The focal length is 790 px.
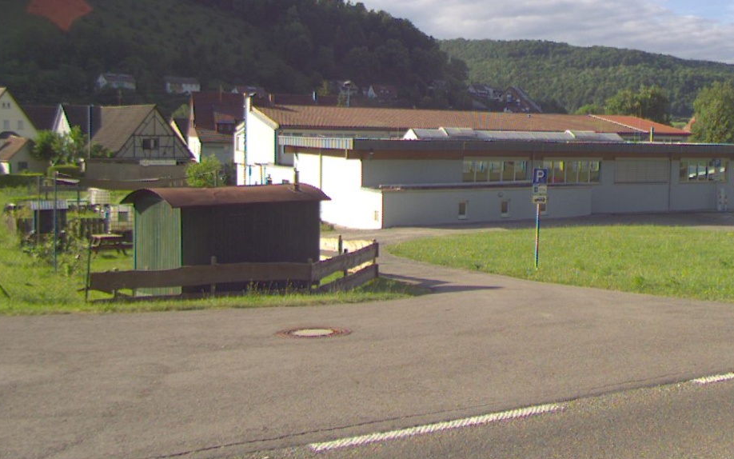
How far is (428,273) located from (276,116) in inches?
1754

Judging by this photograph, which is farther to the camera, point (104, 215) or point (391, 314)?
point (104, 215)

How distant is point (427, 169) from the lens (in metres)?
47.8

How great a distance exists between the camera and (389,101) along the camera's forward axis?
2913 inches

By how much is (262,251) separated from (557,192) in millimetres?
37188

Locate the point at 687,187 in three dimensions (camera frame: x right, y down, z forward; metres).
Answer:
(23.52, -2.94, 56.33)

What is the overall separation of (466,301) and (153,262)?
6.00 m

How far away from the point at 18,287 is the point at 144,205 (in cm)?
249

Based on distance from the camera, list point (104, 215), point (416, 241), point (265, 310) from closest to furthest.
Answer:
point (265, 310) → point (416, 241) → point (104, 215)

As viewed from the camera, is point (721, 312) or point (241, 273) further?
point (241, 273)

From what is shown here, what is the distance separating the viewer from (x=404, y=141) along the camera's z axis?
46.0 meters

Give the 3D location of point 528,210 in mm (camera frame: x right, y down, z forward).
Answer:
(10079, -1115, 48648)

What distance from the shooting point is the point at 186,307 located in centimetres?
1064

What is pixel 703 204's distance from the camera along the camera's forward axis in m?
55.5

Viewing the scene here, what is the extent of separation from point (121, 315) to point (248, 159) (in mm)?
59829

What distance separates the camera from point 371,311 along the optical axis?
9.90 m

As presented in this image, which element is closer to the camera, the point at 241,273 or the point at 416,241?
the point at 241,273

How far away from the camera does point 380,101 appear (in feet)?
242

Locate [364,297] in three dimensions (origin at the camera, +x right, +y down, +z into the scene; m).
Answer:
(-0.02, 0.96, 11.87)

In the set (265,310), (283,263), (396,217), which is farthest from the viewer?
(396,217)

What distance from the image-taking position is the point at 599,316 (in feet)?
30.4

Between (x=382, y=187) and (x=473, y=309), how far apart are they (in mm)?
33723

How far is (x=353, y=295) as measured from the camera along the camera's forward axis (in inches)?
487
